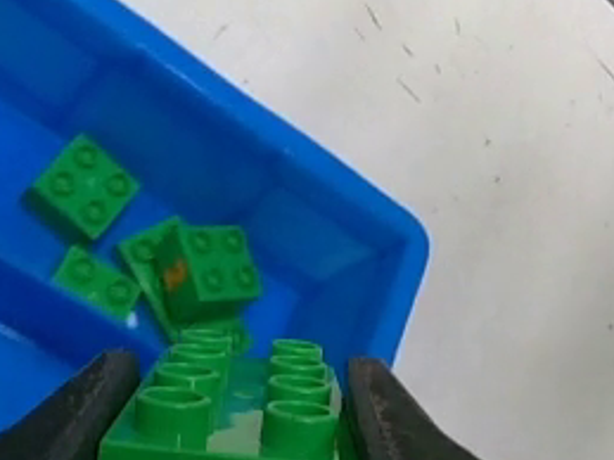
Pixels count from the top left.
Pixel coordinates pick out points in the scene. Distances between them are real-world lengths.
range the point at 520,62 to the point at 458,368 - 20 cm
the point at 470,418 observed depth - 45 cm
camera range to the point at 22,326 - 33 cm
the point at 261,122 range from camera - 34 cm
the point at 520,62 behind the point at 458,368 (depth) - 10 cm
